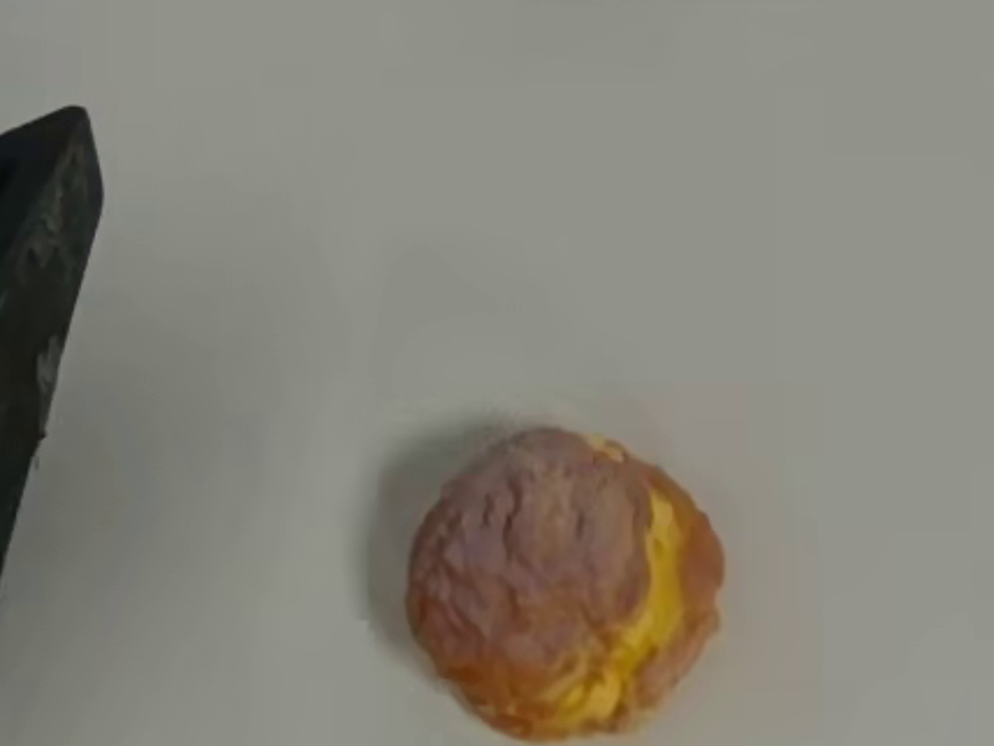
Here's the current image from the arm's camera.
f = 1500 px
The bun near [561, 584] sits 34.5 centimetres from the camera.
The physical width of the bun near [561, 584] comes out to 7.2 centimetres.
